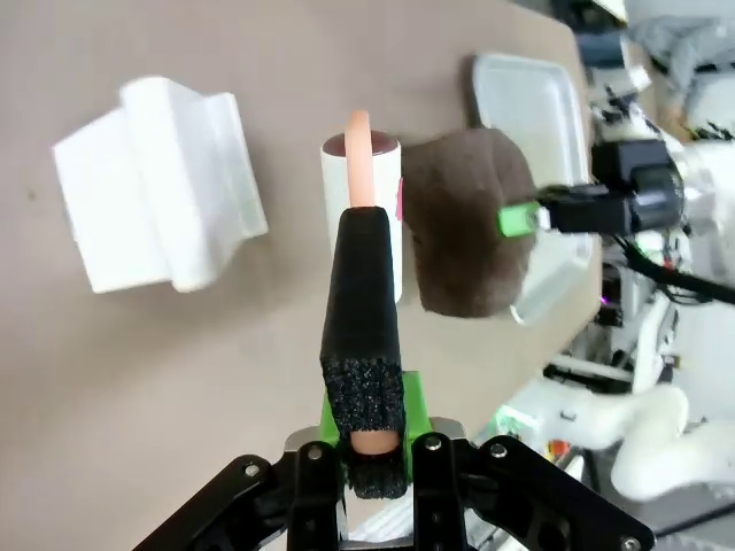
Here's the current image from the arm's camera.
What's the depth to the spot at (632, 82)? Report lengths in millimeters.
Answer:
286 millimeters
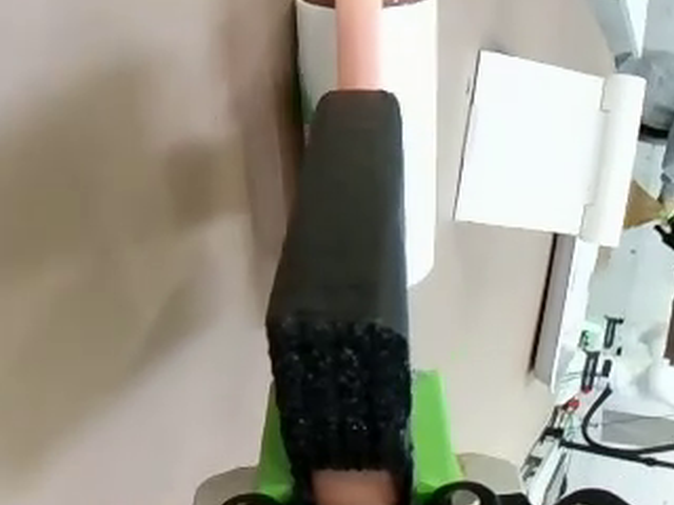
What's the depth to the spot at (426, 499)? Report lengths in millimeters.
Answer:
112 millimeters
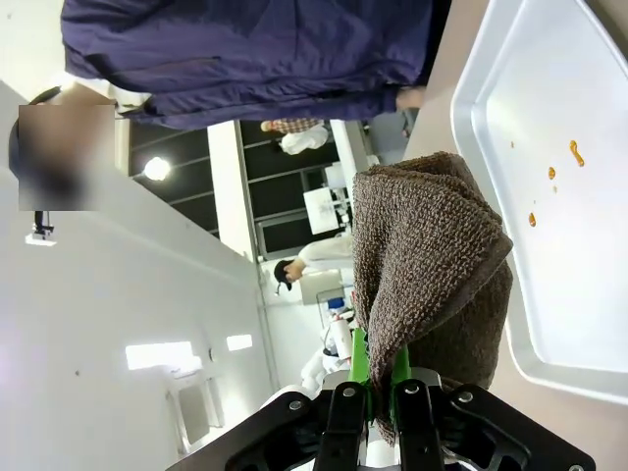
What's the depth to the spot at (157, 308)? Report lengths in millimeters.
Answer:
2730 millimeters
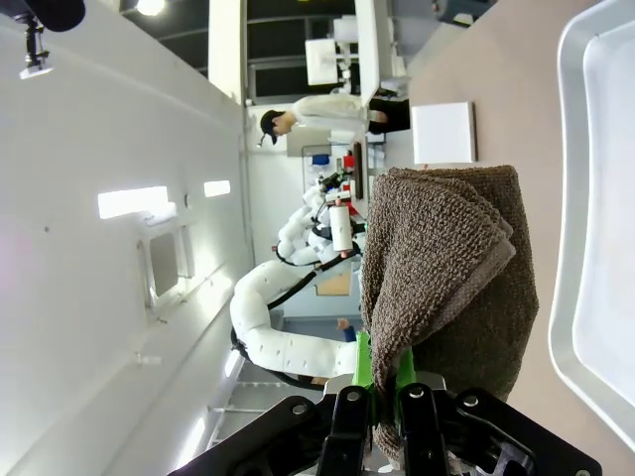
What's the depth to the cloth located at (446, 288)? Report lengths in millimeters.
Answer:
108 millimeters
